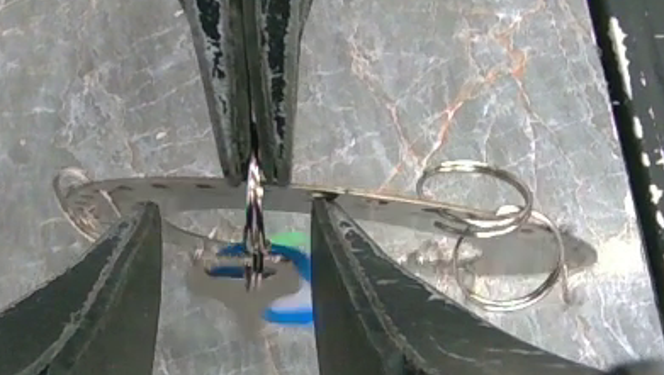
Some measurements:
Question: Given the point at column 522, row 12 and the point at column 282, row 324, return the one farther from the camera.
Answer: the point at column 522, row 12

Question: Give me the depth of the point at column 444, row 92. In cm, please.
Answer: 37.8 cm

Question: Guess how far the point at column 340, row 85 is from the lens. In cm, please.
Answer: 38.0 cm

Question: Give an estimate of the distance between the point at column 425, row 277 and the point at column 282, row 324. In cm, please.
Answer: 6.9 cm

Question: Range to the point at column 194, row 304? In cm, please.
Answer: 34.4 cm

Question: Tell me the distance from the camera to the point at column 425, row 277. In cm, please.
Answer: 34.9 cm

